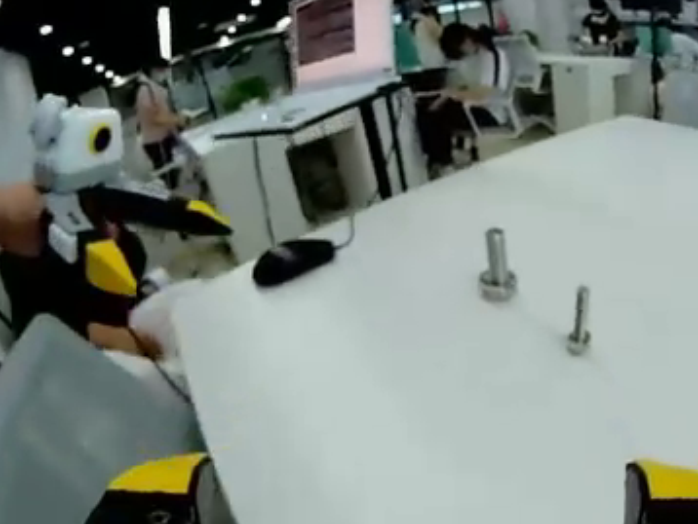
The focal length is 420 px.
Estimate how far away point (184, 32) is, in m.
3.544
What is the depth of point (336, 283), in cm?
46.2
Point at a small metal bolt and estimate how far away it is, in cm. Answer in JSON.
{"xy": [496, 283], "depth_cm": 37.6}
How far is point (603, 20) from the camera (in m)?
3.142
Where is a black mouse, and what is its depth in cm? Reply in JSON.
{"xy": [293, 258], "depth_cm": 48.5}
